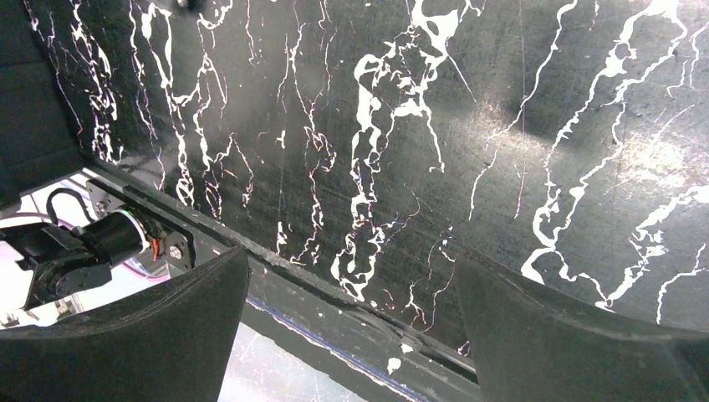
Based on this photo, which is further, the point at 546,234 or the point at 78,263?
the point at 78,263

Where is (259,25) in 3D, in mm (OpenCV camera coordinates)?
(-69, -129, 260)

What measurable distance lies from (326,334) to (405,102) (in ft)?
0.91

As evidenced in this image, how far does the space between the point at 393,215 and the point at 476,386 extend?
0.18 meters

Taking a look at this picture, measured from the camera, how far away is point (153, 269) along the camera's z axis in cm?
53.4

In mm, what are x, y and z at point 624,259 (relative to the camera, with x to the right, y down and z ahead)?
(160, 32, 213)

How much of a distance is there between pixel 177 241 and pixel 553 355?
464 mm

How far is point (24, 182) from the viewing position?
1.413ft

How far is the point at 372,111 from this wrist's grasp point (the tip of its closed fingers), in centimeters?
13.0

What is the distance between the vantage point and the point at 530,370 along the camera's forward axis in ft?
0.28

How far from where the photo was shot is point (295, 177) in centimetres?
31.2

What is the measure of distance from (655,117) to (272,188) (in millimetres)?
274

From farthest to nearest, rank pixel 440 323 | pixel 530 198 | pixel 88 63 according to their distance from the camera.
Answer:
pixel 88 63
pixel 440 323
pixel 530 198

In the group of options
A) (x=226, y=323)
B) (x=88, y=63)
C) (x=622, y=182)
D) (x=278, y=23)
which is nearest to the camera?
(x=226, y=323)

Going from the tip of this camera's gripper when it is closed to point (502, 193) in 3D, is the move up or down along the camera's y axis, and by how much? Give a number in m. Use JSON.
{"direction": "up", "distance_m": 0.026}

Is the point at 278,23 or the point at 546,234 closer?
the point at 546,234

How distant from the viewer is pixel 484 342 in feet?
0.37

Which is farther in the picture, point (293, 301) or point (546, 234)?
point (293, 301)

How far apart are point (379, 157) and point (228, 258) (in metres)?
0.16

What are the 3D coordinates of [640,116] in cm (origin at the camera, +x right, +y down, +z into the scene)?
(14.3, -4.4, 17.9)

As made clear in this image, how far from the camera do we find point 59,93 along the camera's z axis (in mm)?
437

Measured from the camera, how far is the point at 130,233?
1.490 feet

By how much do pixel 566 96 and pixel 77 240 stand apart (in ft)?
1.59

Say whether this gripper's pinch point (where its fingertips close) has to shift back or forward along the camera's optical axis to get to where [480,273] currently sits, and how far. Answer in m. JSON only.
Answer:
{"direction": "back", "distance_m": 0.031}

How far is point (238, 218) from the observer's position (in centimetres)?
37.7

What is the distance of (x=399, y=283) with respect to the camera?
1.020 ft

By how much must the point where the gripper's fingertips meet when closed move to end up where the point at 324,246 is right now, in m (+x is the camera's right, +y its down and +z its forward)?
(-0.026, 0.019, 0.185)
